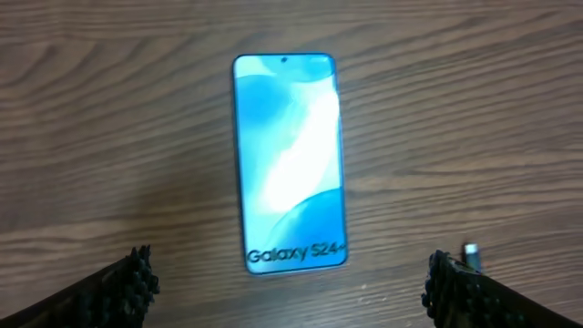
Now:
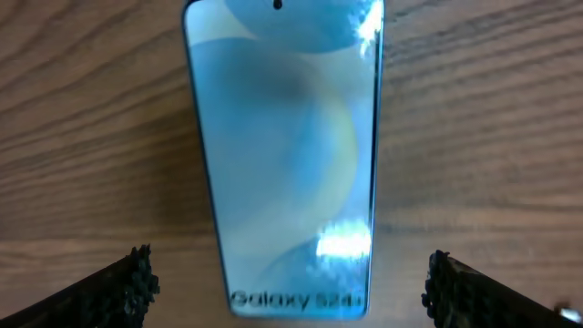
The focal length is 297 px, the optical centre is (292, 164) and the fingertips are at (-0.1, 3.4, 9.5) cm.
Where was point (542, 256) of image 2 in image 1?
[445, 206]
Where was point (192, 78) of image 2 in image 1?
[235, 97]
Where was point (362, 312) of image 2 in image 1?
[344, 255]
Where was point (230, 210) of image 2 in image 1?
[252, 184]
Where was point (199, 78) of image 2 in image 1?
[239, 96]
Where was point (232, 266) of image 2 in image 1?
[250, 227]
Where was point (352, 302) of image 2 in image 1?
[337, 247]
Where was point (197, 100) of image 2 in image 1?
[236, 110]
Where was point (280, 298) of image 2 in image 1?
[285, 252]
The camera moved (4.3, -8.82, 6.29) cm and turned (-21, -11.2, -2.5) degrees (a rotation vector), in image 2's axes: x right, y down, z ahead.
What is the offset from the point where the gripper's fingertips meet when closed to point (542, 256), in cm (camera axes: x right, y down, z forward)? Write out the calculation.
In image 1: (445, 206)
Lens distortion: small
With the camera's turn undone = (445, 206) rotated by (21, 11.2, 2.5) degrees = (531, 103)
Disparity in y = 103 − 256 = -153 px
Pixels from centre = 103 − 164 = -61 px
Depth = (focal length × move down − pixels from centre × move ahead) / disparity = (297 × (-8.82) − (-61) × 6.29) / (-153) = (-2619.54 − (-383.69)) / (-153) = -2235.85 / (-153) = 14.6 cm
Right of the camera ≈ 12.5 cm
Down from the camera ≈ 4.6 cm
Offset = (right, down, depth) − fingertips = (12.5, 4.6, 14.6) − (-0.1, 3.4, 9.5) = (12.6, 1.2, 5.1) cm
Between the fingers? no
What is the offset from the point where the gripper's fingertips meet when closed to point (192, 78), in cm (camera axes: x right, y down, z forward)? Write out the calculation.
In image 1: (235, 97)
Lens distortion: small
With the camera's turn undone = (235, 97) rotated by (21, 11.2, 2.5) degrees = (296, -33)
Disparity in y = -33 − 78 = -111 px
Pixels from centre = -33 − 164 = -197 px
Depth = (focal length × move down − pixels from centre × move ahead) / disparity = (297 × (-8.82) − (-197) × 6.29) / (-111) = (-2619.54 − (-1239.13)) / (-111) = -1380.41 / (-111) = 12.4 cm
Right of the camera = (x − centre x) × depth / focal length = (192 − 292) × 12.4 / 297 = -4.2 cm
Down from the camera = (y − centre y) × depth / focal length = (78 − 164) × 12.4 / 297 = -3.6 cm
Offset = (right, down, depth) − fingertips = (-4.2, -3.6, 12.4) − (-0.1, 3.4, 9.5) = (-4.1, -7.0, 2.9) cm
Between the fingers? no
